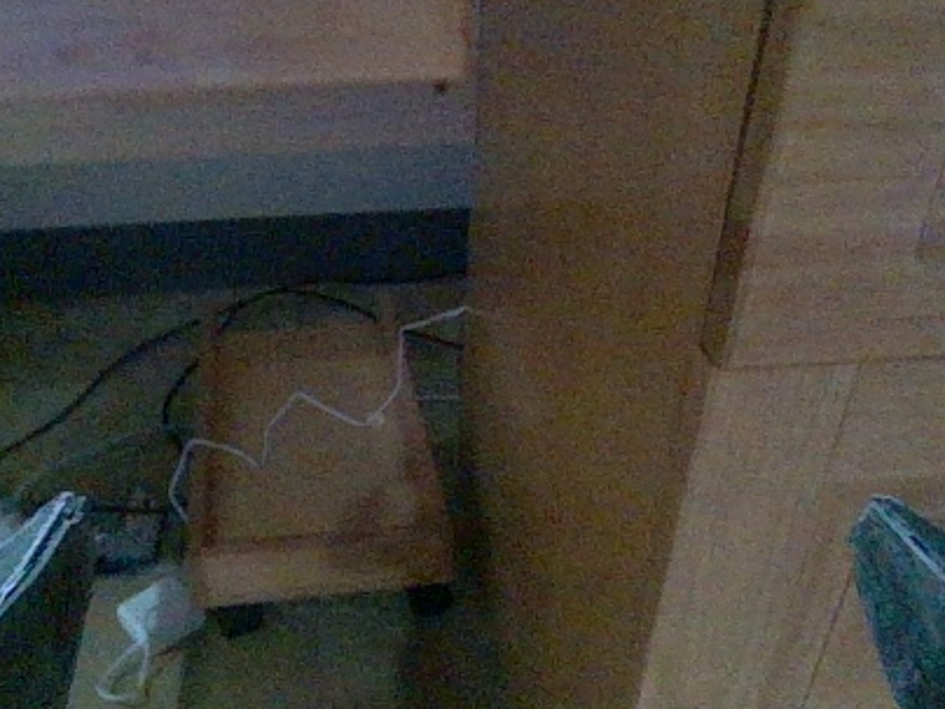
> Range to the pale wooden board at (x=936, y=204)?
about 31.3 cm
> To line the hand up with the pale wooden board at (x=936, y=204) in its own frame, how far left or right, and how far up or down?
17.7 cm to the right / 5.2 cm down
